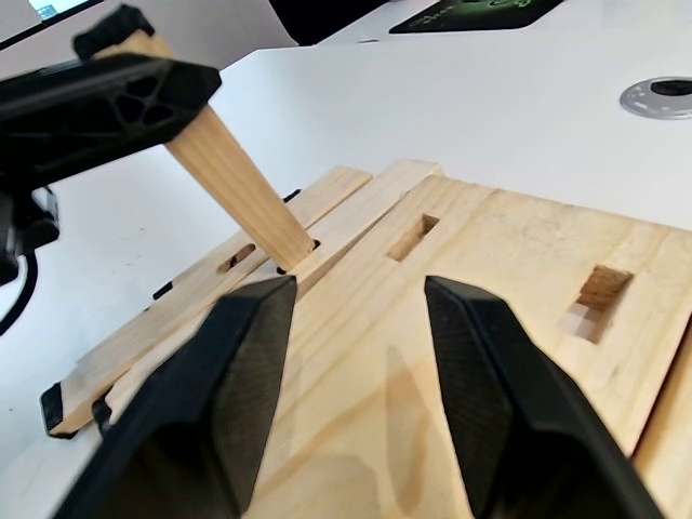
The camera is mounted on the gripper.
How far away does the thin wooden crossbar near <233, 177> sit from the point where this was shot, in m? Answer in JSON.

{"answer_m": 0.149}

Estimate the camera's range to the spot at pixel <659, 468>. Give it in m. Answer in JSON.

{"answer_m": 0.085}

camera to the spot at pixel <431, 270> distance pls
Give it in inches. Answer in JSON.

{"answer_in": 5.9}

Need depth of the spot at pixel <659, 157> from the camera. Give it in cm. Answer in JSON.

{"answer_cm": 18.8}

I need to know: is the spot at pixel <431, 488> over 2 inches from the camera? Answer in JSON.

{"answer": true}

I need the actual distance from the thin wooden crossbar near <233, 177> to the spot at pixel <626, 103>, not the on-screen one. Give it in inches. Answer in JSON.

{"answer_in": 10.7}

